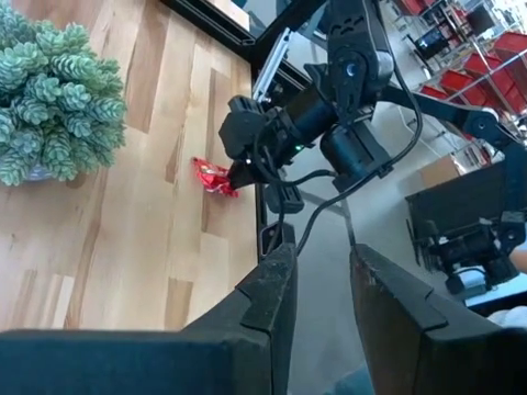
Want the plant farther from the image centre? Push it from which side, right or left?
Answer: Right.
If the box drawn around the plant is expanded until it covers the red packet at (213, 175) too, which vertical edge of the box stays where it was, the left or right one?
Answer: Left.
